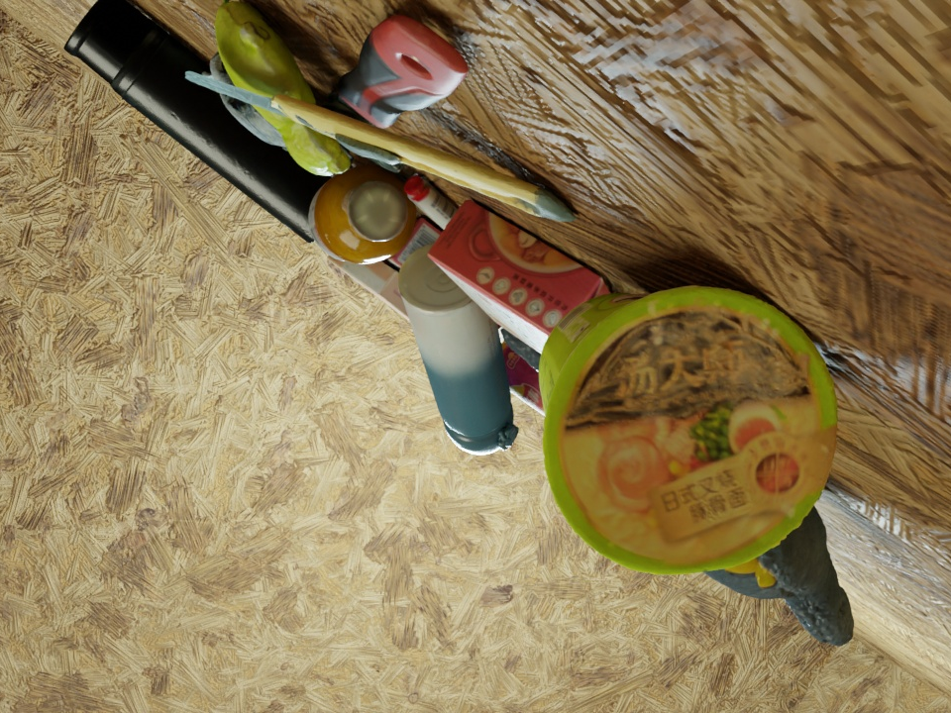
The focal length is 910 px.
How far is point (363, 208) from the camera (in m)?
0.61
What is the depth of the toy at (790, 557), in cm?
62.7
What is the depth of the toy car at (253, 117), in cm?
56.4
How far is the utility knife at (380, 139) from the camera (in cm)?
41.3
